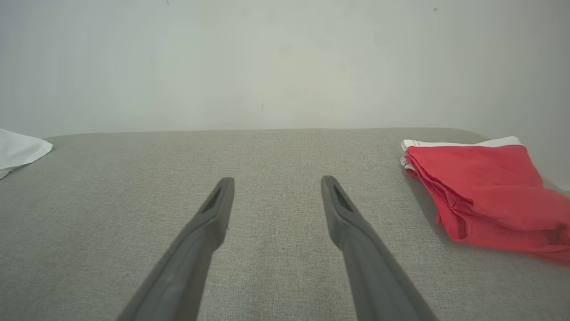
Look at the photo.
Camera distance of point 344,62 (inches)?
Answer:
19.7in
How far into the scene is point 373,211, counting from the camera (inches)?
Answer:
9.4in
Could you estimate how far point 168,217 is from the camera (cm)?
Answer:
24.4cm
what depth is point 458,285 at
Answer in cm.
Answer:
17.4cm
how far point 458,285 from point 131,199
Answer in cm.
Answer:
35.8cm
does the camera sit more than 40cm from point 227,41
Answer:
yes
